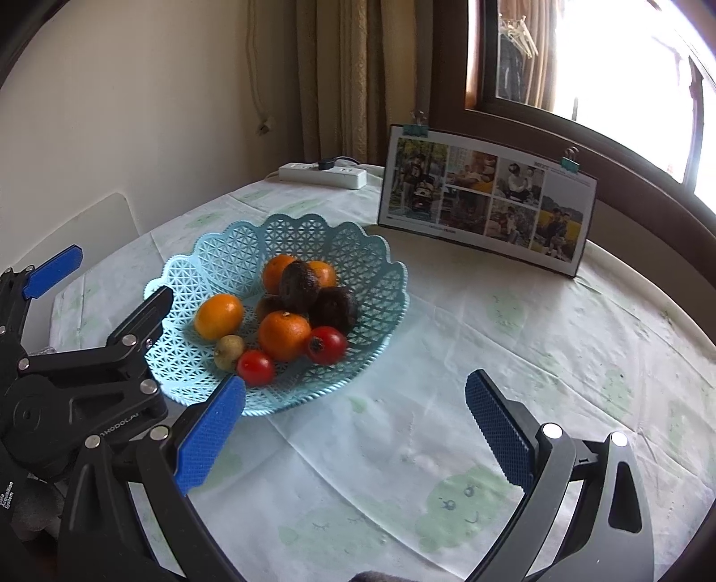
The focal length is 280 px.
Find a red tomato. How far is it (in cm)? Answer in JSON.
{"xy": [326, 342], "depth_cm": 17.7}
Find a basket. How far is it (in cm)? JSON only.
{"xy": [227, 261], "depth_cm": 25.9}
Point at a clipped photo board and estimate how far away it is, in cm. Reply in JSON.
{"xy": [458, 189], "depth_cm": 31.3}
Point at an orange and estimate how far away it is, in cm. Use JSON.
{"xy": [219, 316], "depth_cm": 19.9}
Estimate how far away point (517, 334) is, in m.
0.22
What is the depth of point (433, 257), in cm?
31.5
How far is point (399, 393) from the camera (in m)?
0.19
